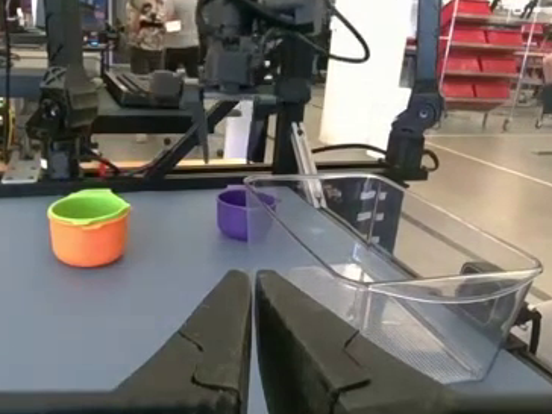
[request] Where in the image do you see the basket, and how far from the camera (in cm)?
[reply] (384, 269), 54 cm
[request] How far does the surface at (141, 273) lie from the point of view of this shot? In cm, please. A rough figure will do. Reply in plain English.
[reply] Relative to the camera, the surface at (141, 273) sits at a depth of 49 cm.
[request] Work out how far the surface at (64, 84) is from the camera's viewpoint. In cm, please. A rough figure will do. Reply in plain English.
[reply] In camera coordinates, the surface at (64, 84) has a depth of 63 cm.
